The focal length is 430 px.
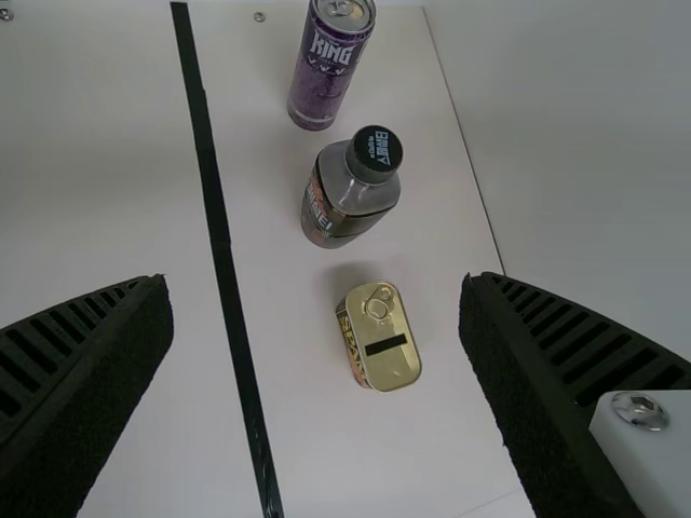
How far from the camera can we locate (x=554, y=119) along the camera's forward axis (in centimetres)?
40.6

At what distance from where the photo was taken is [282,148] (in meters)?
0.47

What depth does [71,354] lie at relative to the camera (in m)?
0.07

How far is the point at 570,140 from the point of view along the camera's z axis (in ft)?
1.29

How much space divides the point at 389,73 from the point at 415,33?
80 mm

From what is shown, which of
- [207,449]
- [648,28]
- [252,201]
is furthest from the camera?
[252,201]

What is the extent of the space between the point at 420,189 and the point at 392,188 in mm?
170

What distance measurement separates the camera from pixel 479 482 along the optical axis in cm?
43.1

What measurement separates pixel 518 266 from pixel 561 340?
17.13 inches

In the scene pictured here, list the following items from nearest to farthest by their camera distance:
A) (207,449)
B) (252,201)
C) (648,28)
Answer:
(648,28) < (207,449) < (252,201)

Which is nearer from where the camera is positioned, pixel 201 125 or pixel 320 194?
pixel 320 194

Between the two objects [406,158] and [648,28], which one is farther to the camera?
[406,158]

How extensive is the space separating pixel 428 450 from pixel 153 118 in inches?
17.41

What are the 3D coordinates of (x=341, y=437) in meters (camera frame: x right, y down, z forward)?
(-0.004, 0.173, 0.407)

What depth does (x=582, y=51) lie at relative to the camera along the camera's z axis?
1.198 ft

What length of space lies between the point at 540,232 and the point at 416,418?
233 mm

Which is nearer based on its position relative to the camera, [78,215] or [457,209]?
[78,215]

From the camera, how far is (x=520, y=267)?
0.48 meters

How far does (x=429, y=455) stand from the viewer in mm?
424

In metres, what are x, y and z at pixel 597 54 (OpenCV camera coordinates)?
(0.212, -0.172, 0.353)

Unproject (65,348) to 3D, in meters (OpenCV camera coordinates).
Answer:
(-0.052, 0.017, 0.077)

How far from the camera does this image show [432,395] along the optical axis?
44.1cm

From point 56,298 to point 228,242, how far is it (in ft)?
0.52
